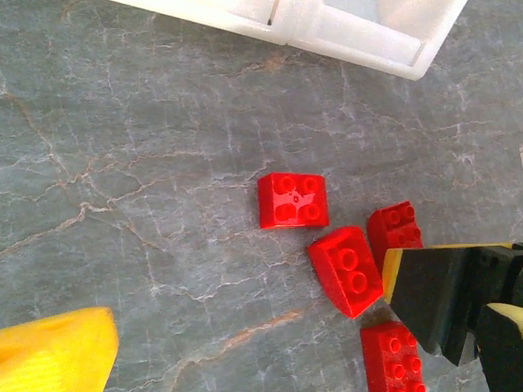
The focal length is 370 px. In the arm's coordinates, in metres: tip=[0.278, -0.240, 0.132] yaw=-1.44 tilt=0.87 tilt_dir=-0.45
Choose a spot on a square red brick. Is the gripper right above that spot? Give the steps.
Square red brick: at (292, 200)
Spot straight below the gripper: (172, 302)
Error right in the picture ≈ 0.062 m
Error up in the picture ≈ 0.057 m
Picture right, in the arm's axes = (cos(yaw), sin(yaw)) = (cos(-1.44), sin(-1.44)) = (0.130, -0.991)
Picture up, in the arm's axes = (-sin(yaw), cos(yaw)) = (0.991, 0.130)
Move = error right * picture right + error up * picture up = 0.062 * (0.130, -0.991) + 0.057 * (0.991, 0.130) = (0.065, -0.054) m
Target = tip + move = (0.278, -0.240) + (0.065, -0.054) = (0.343, -0.294) m
Distance to move = sqrt(0.065^2 + (-0.054)^2) = 0.085 m
Lined up (within 0.02 m)? 0.085 >= 0.02, so no
